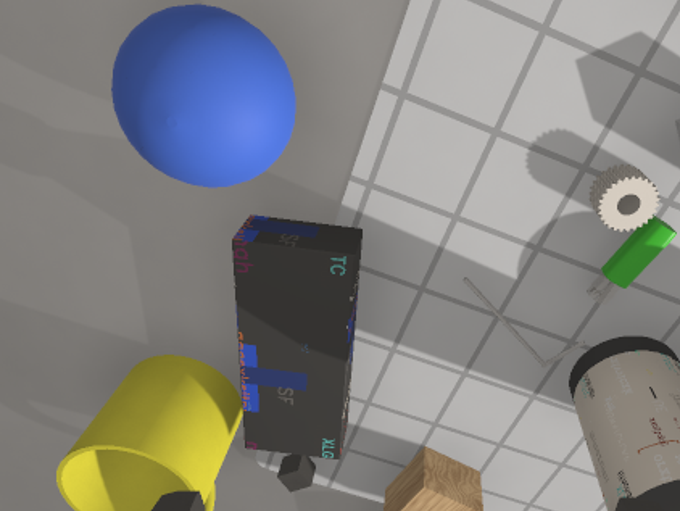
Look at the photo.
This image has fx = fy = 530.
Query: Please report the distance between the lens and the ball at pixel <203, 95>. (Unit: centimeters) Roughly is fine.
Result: 21cm, roughly.
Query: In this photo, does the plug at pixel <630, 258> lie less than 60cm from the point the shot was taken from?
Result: Yes
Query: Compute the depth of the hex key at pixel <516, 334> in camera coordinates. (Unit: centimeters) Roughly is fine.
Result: That's 31cm.
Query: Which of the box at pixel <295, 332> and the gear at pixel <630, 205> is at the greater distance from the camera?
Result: It's the box.
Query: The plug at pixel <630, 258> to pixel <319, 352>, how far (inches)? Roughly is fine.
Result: ~7in
